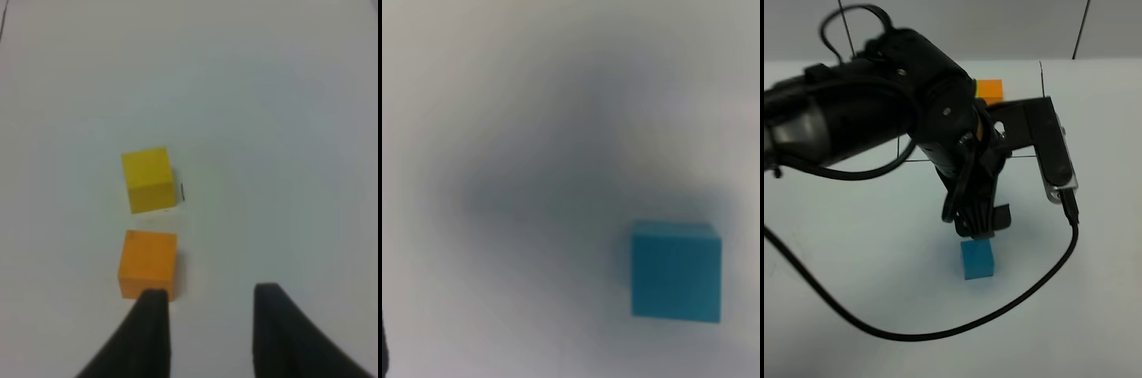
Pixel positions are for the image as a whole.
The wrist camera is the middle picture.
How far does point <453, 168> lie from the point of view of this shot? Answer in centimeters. Approx. 30.0cm
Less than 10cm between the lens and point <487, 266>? No
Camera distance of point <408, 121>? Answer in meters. Approx. 0.299m
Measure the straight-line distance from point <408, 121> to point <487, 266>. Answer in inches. Approx. 5.0in
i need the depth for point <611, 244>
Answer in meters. Approx. 0.284m
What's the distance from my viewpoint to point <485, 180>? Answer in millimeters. Approx. 296mm
